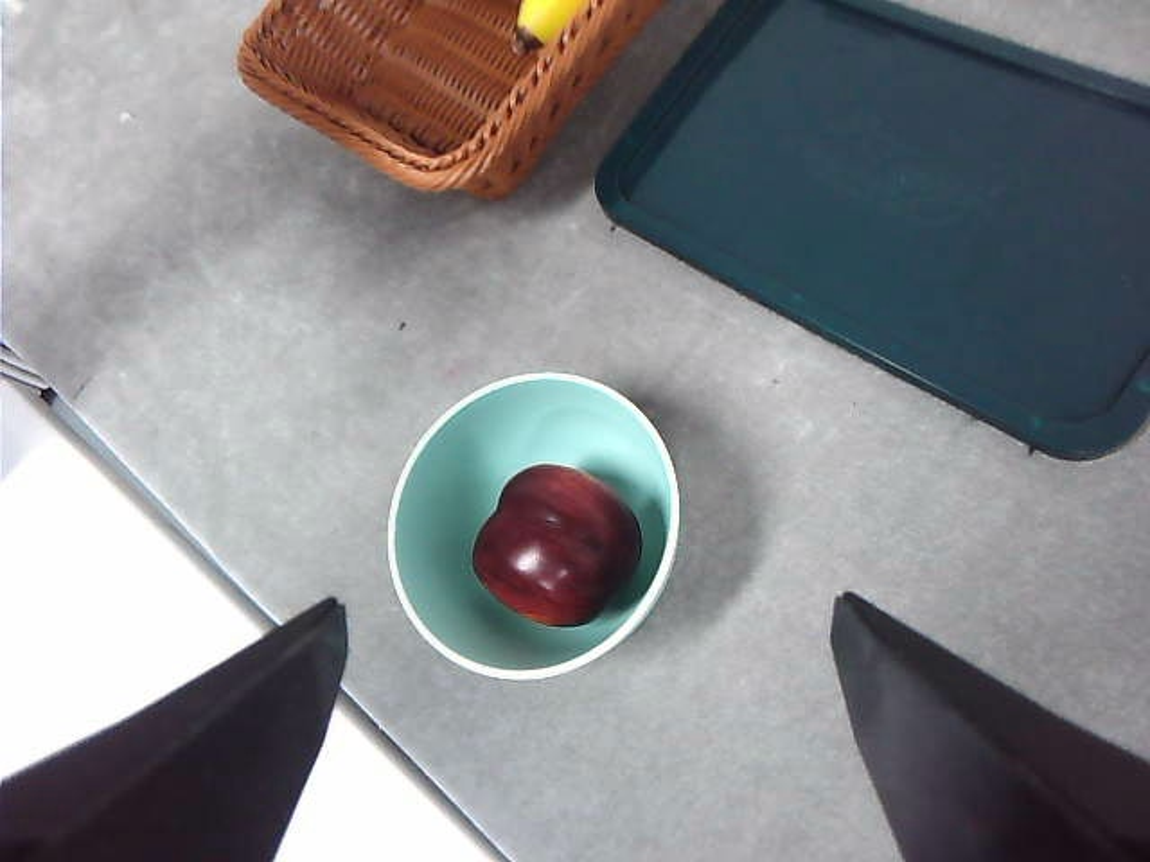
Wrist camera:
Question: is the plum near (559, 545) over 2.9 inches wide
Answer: Nope

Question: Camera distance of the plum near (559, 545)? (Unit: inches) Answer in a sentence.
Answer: I'd say 12.0 inches.

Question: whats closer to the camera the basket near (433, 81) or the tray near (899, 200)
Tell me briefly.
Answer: Should be the tray.

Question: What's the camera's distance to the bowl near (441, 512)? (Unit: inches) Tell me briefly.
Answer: Approximately 13.5 inches.

